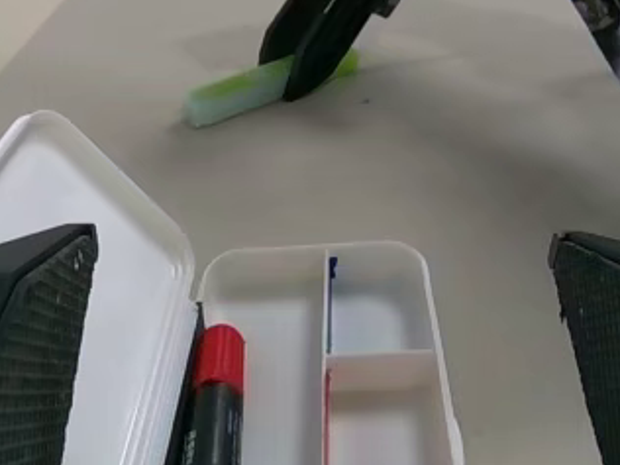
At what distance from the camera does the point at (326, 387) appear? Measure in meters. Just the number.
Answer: 0.260
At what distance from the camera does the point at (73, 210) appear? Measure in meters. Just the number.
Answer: 0.266
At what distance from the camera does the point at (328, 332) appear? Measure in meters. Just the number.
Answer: 0.282
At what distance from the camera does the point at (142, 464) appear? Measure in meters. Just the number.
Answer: 0.229
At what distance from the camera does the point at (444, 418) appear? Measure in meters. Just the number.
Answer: 0.243
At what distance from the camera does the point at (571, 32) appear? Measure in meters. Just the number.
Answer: 0.486
